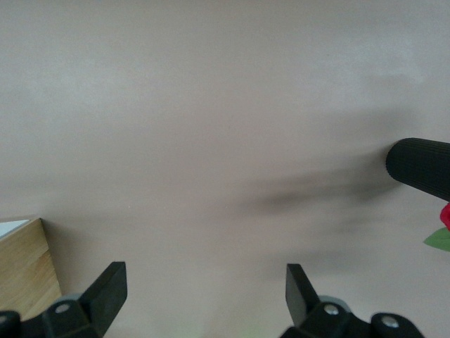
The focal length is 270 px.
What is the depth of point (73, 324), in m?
0.097
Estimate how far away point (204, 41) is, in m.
0.509
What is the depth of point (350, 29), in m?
0.511
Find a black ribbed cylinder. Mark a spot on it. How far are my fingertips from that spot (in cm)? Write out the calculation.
Where the fingertips would meet: pixel (208, 269), depth ≈ 16.4 cm
Black ribbed cylinder: pixel (418, 162), depth ≈ 47.8 cm
Ahead = object depth − fingertip depth = 47.8 − 16.4 = 31.4 cm
Right of the fingertips ≈ 35.0 cm
Down from the fingertips ≈ -7.4 cm
Total distance = √(ahead² + right² + down²) = √(31.4² + 35.0² + (-7.4)²) = 47.6 cm
